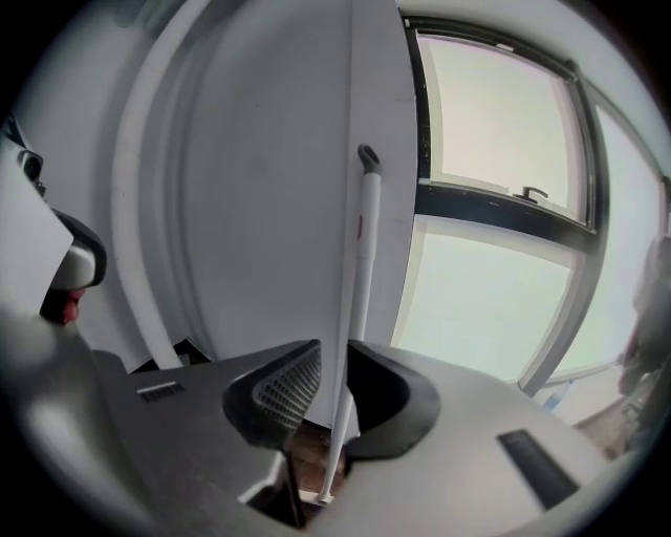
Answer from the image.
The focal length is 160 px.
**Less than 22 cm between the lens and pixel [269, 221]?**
no

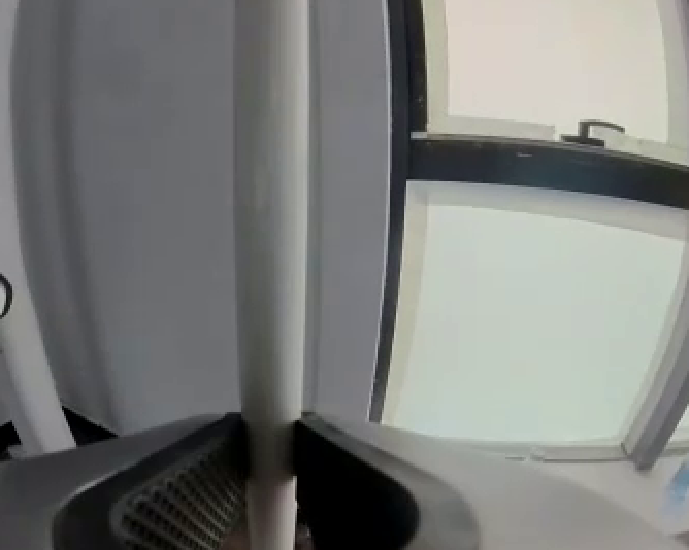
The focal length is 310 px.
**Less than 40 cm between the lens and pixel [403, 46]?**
no

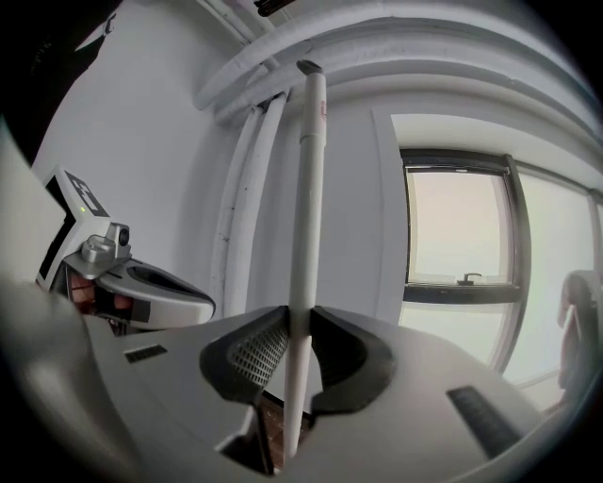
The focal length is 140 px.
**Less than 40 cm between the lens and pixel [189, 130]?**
no

